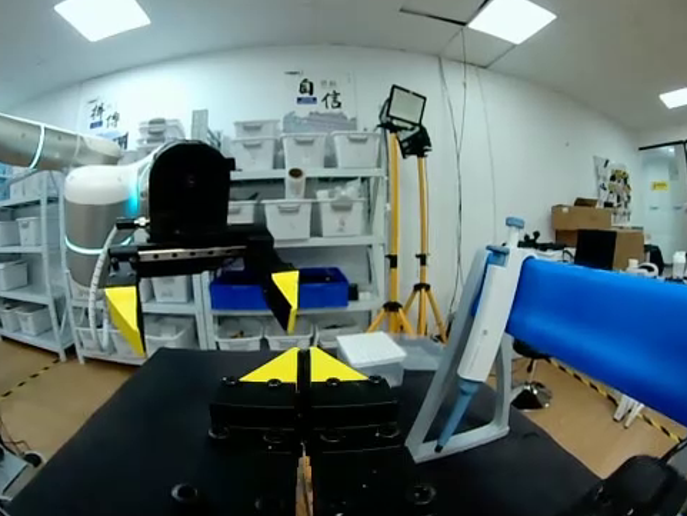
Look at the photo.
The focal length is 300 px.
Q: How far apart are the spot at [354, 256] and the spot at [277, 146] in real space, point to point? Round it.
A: About 1.0 meters
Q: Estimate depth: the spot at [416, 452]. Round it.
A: About 0.3 meters
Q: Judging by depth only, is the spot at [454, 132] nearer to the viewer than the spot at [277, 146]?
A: No
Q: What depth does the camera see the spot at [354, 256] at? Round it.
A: About 2.4 meters
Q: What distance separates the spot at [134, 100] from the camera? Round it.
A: About 1.9 meters
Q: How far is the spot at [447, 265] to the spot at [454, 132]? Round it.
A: About 1.2 meters
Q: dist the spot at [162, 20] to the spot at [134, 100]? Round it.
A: About 0.8 meters
